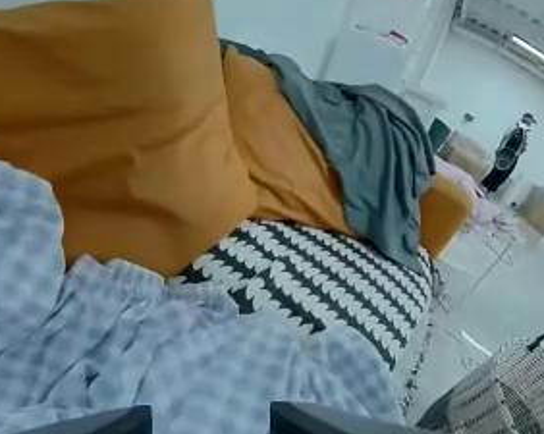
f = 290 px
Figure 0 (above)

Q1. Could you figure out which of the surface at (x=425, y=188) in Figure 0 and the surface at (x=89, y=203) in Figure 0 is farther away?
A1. The surface at (x=425, y=188) in Figure 0

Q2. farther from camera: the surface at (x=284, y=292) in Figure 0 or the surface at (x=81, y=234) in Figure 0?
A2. The surface at (x=284, y=292) in Figure 0

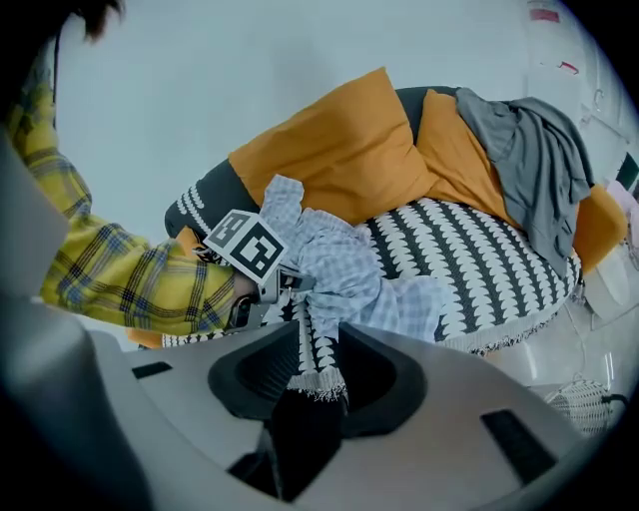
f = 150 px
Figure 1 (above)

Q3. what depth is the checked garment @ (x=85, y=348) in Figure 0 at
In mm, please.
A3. Approximately 185 mm

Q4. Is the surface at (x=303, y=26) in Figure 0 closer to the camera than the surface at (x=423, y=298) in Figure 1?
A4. No

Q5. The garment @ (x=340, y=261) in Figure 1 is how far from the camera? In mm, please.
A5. Approximately 265 mm

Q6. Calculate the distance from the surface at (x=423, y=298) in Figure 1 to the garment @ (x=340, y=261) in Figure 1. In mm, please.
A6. Approximately 151 mm

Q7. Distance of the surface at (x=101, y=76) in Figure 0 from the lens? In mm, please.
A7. Approximately 230 mm

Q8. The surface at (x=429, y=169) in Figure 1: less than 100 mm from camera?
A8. No

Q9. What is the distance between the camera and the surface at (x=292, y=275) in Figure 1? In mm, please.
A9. Approximately 228 mm

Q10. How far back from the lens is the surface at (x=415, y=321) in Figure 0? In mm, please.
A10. Approximately 479 mm

